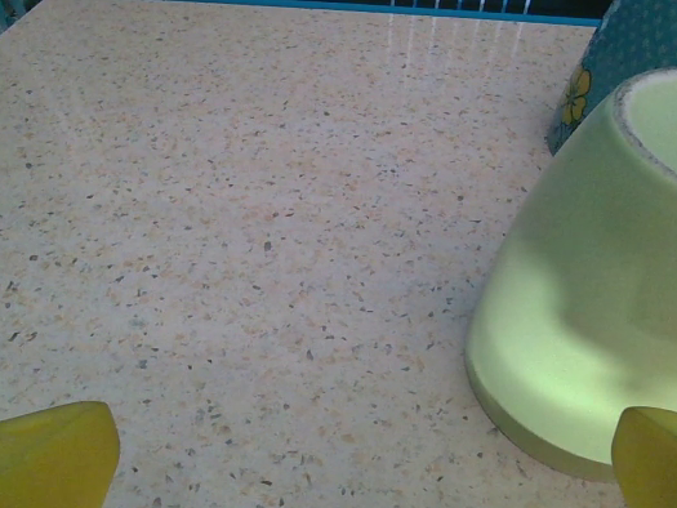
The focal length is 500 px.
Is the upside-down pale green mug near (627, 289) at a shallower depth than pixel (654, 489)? nope
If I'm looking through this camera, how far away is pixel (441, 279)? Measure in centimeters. 20.9 cm
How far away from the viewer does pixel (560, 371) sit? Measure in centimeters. 13.1 cm
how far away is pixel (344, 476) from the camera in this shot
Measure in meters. 0.156 m
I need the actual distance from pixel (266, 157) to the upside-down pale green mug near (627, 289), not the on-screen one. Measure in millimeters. 193 mm
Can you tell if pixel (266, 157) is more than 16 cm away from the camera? yep
